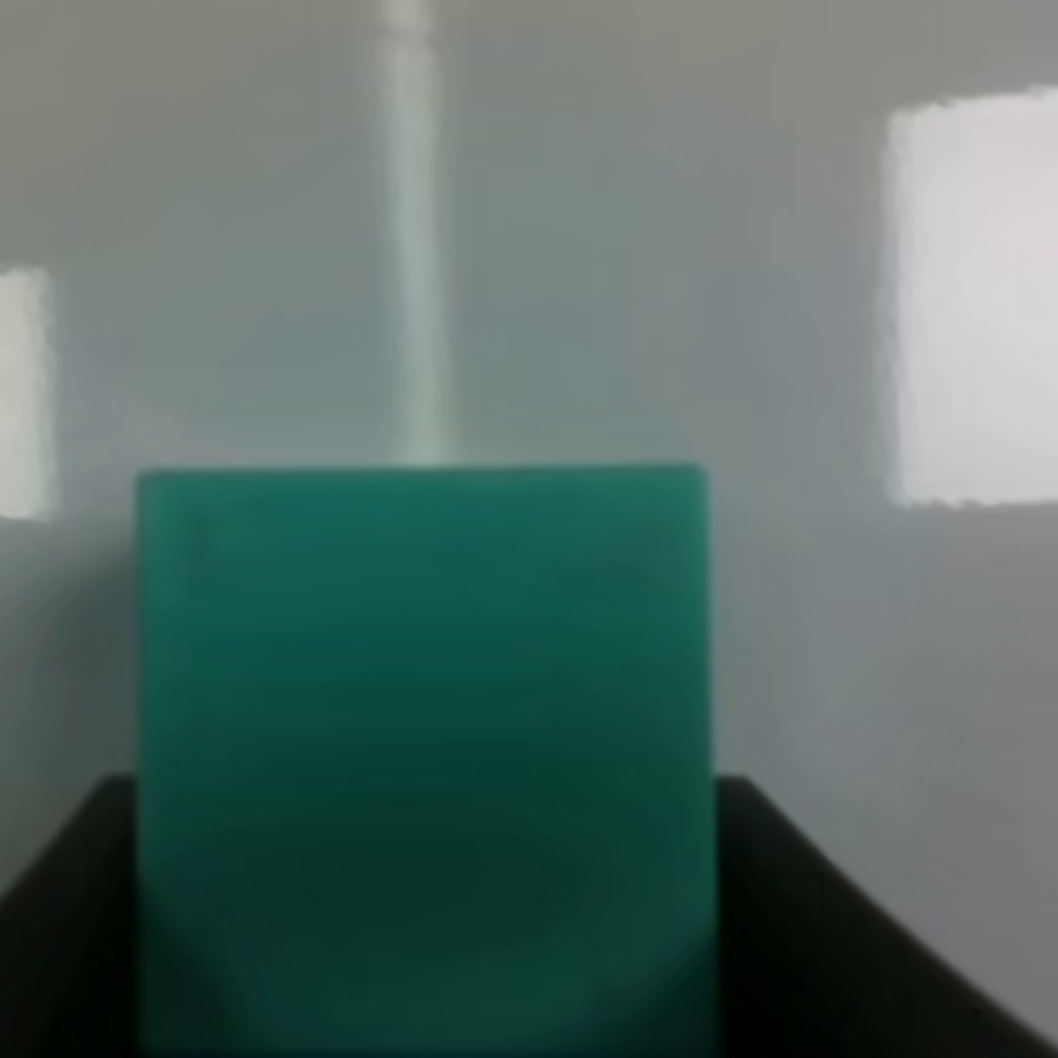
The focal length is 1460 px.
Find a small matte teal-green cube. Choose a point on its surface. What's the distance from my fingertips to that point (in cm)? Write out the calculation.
Where the fingertips would meet: at (402, 879), depth ~ 12.0 cm
Small matte teal-green cube: at (425, 754), depth ~ 11.5 cm
Forward = object depth - fingertip depth = 11.5 - 12.0 = -0.5 cm
Right of the fingertips ~ 0.2 cm
Down from the fingertips ~ -1.1 cm
Straight-line distance = sqrt(forward**2 + right**2 + down**2) = sqrt((-0.5)**2 + 0.2**2 + (-1.1)**2) = 1.2 cm
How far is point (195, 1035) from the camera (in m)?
0.11
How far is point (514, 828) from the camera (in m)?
0.12
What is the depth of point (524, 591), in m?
0.12
